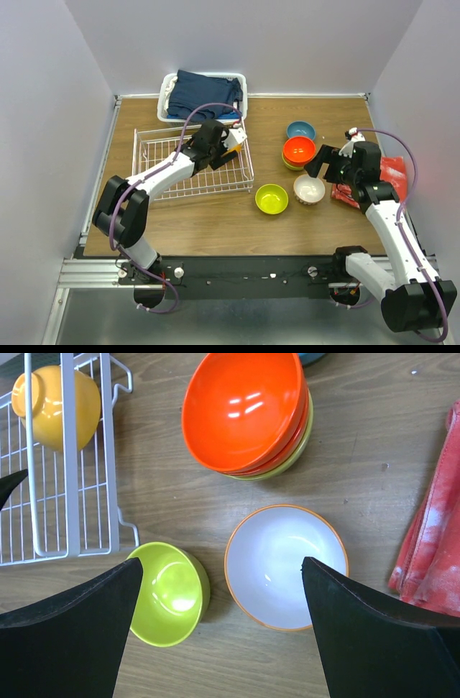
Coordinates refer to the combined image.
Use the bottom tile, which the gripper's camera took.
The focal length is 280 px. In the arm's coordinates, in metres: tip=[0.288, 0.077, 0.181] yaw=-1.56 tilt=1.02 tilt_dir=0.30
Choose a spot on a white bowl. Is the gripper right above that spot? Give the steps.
White bowl: at (286, 565)
Going straight down, the gripper lands at: (289, 556)
Offset right in the picture ≈ -0.003 m
Offset up in the picture ≈ -0.009 m
Picture right, in the arm's axes = (cos(yaw), sin(yaw)) = (cos(-1.56), sin(-1.56)) = (0.011, -1.000)
Picture up, in the arm's axes = (-sin(yaw), cos(yaw)) = (1.000, 0.011)
Move = offset right × picture right + offset up × picture up = -0.003 × (0.011, -1.000) + (-0.009) × (1.000, 0.011) = (-0.009, 0.003) m
Goal = tip + move = (0.288, 0.077) + (-0.009, 0.003) = (0.279, 0.080) m
Distance to move = √((-0.009)² + 0.003²) = 0.009 m
Lined up (within 0.02 m)? 0.009 < 0.02, so yes
